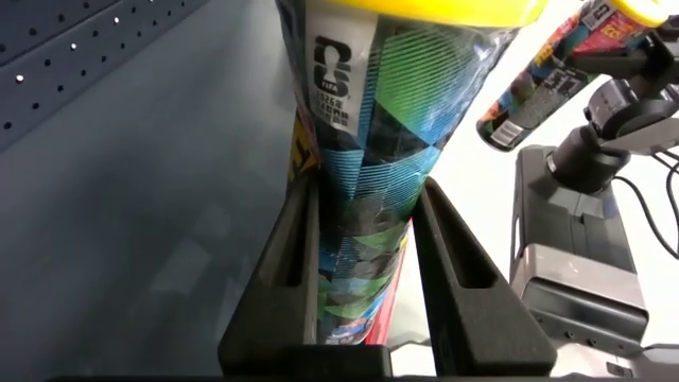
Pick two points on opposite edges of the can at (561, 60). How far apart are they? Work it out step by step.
Actual size ≈ 6.5 cm
Edges: (546, 42), (584, 87)
Size in the image = √((584 − 546)² + (87 − 42)²) = 59 px
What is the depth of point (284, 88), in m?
0.359
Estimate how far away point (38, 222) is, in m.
0.233
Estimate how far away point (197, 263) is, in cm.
23.6
